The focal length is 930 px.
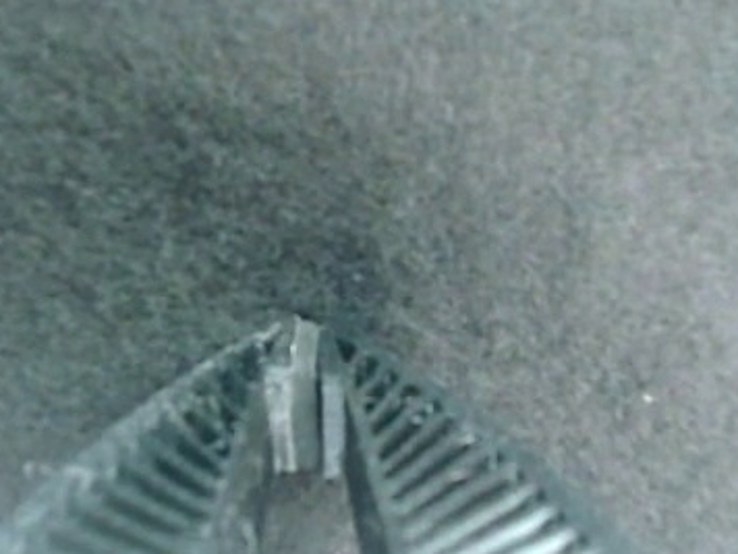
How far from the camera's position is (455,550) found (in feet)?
0.305

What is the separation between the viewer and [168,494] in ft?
0.321

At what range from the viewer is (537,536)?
9.4cm

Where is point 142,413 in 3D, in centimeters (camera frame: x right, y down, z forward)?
(-2.5, 1.5, 10.7)

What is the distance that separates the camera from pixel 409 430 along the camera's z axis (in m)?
0.108

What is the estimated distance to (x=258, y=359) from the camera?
12.3 cm

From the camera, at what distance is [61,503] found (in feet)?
0.313

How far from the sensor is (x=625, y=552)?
9.2 centimetres

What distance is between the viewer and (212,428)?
0.108 metres

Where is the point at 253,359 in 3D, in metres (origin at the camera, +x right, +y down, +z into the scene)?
(-0.015, 0.011, 0.123)

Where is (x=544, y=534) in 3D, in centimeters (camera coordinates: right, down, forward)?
(1.7, 2.5, 9.4)

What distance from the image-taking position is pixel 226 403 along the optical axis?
4.45 inches
